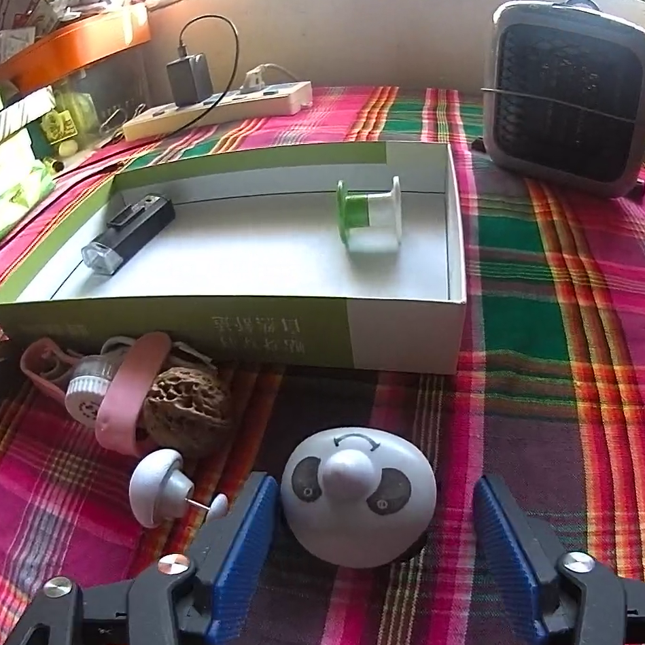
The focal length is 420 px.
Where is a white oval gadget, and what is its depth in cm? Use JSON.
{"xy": [357, 491], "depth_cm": 10.3}
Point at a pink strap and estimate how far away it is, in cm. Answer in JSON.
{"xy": [119, 412], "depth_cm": 12.4}
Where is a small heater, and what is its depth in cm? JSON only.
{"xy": [572, 74], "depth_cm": 18.5}
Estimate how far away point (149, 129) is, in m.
0.41
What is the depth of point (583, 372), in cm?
15.2
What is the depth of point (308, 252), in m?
0.20
